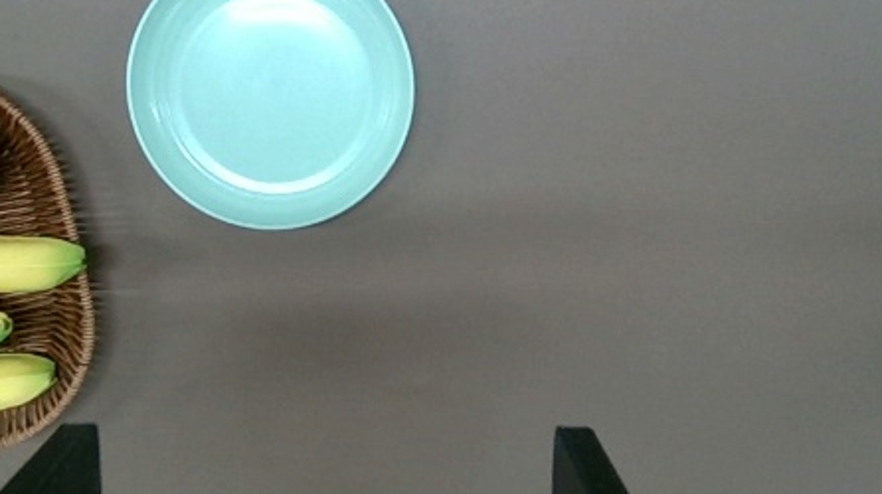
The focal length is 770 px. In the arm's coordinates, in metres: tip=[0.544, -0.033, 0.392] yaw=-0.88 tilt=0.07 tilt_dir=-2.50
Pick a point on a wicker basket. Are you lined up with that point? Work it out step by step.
Wicker basket: pixel (46, 194)
Spot straight below the gripper: (365, 155)
Gap right in the picture ≈ -0.225 m
Gap up in the picture ≈ -0.021 m
Picture right, in the arm's axes = (cos(yaw), sin(yaw)) = (cos(-0.88), sin(-0.88)) = (0.637, -0.771)
Picture up, in the arm's axes = (-sin(yaw), cos(yaw)) = (0.771, 0.637)
Move = gap right × picture right + gap up × picture up = -0.225 × (0.637, -0.771) + (-0.021) × (0.771, 0.637) = (-0.160, 0.160) m
Target = tip + move = (0.544, -0.033) + (-0.160, 0.160) = (0.384, 0.127) m
Distance to move = √((-0.160)² + 0.160²) = 0.226 m
Lined up (within 0.02 m)? 0.226 ≥ 0.02, so no
